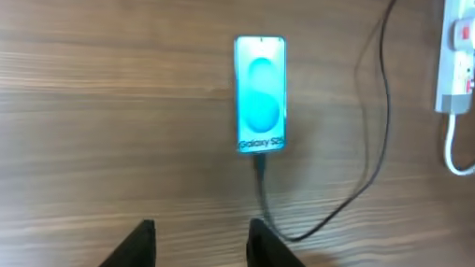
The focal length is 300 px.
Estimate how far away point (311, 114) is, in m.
0.417
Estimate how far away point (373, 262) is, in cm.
50.2
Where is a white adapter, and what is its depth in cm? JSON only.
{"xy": [472, 30], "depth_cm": 43.9}
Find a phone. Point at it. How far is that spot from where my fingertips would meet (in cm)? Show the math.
Where the fingertips would meet: at (201, 235), depth ≈ 9.5 cm
Phone: at (261, 51), depth ≈ 37.3 cm
Forward = object depth - fingertip depth = 37.3 - 9.5 = 27.8 cm
Right of the fingertips ≈ 7.0 cm
Down from the fingertips ≈ -12.8 cm
Total distance = √(forward² + right² + down²) = √(27.8² + 7.0² + (-12.8)²) = 31.4 cm
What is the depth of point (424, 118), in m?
0.500
